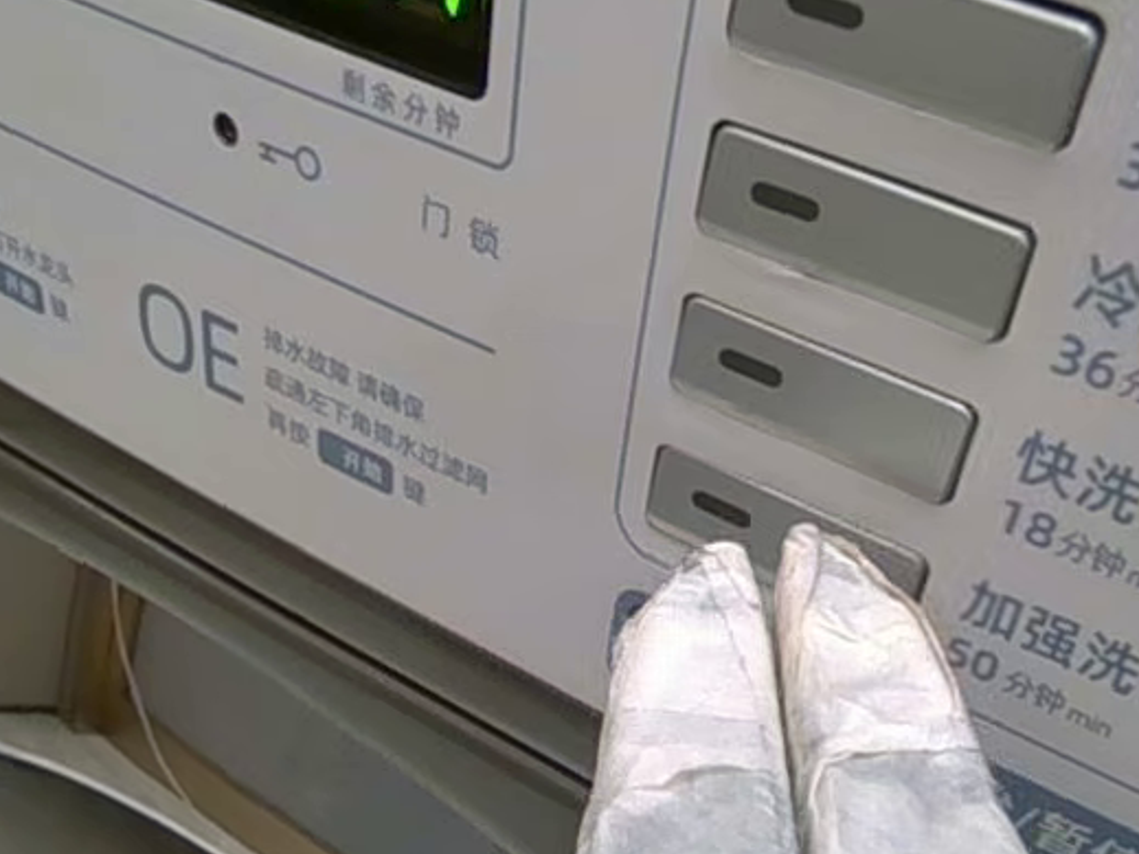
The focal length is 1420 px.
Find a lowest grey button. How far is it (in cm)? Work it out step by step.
Position in the image: (835, 402)
Endpoints: (679, 341), (961, 458)
Size in the image = sqrt((961 - 679)**2 + (458 - 341)**2) = 305 px
True size ~ 2.8 cm
Depth = focal length * true size / size in the image = 1420 * 2.8 / 305 = 13.0 cm
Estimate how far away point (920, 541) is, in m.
0.129
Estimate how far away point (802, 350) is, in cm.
12.5
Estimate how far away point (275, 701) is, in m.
0.230
